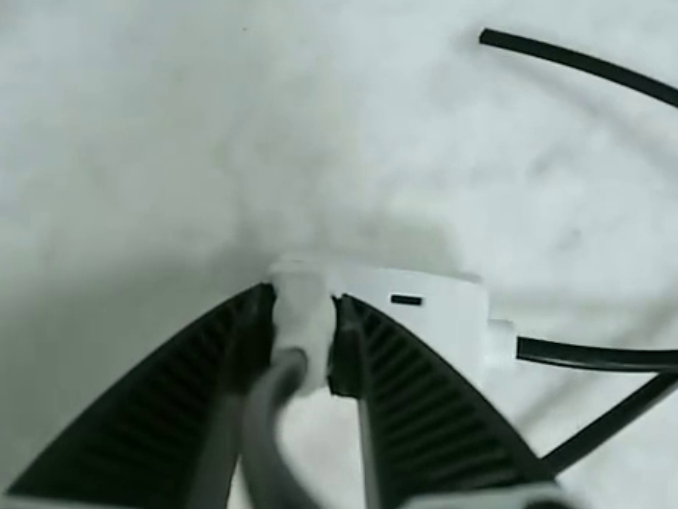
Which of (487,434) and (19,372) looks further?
(19,372)

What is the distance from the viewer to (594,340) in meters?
0.170

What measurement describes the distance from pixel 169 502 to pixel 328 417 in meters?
0.082

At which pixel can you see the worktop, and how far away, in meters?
(69, 197), 0.158 meters

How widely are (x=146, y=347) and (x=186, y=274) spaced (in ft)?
0.064

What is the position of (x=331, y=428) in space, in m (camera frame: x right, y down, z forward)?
(-0.002, 0.041, 0.162)

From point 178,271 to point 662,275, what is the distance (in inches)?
4.73

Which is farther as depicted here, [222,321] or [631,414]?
[631,414]

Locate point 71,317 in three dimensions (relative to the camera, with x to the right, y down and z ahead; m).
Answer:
(-0.063, 0.015, 0.157)

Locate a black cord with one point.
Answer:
(641,358)

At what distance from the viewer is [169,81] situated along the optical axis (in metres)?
0.163

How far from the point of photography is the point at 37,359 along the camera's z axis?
155mm

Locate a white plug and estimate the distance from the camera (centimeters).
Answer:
[414,305], 14.7 centimeters

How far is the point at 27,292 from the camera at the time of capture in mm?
156

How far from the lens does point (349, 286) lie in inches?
5.75

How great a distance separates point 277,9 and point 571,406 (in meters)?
0.123

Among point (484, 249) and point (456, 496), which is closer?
point (456, 496)

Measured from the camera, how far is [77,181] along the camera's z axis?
15.8cm

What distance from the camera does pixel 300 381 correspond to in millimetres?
123

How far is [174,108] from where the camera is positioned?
0.163m
